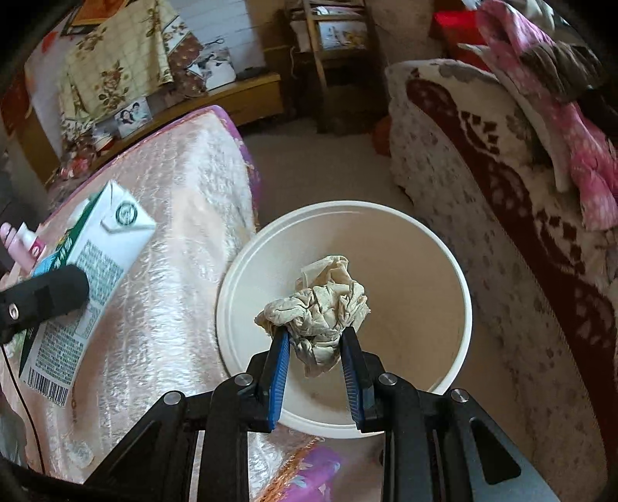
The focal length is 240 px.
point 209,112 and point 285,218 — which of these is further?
point 209,112

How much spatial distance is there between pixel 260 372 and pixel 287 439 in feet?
0.67

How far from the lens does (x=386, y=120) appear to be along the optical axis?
939 millimetres

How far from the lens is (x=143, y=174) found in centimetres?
31.2

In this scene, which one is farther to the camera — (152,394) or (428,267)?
(428,267)

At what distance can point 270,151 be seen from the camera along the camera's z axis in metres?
1.17

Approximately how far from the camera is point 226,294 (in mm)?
243

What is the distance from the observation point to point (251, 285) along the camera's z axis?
28.5cm

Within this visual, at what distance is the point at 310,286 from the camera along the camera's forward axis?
13.5 cm

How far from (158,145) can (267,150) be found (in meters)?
0.89

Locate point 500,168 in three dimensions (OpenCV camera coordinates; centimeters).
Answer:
(33.0, -18.3, 28.6)

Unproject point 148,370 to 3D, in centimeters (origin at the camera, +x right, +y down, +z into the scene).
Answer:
(-10.7, 6.3, 12.1)

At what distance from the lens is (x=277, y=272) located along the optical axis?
33.0cm

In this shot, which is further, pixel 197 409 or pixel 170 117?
pixel 170 117

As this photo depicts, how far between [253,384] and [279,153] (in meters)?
1.27

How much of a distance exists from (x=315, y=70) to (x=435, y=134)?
2.856ft

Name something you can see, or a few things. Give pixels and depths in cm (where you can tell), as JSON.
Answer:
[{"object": "bucket", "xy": [460, 278], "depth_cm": 21.6}, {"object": "table", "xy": [185, 239], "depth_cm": 20.7}, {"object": "carton", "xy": [93, 270]}, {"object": "pink bottle", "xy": [16, 247]}, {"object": "sofa", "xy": [502, 216], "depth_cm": 30.2}]

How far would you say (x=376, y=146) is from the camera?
101.1 centimetres
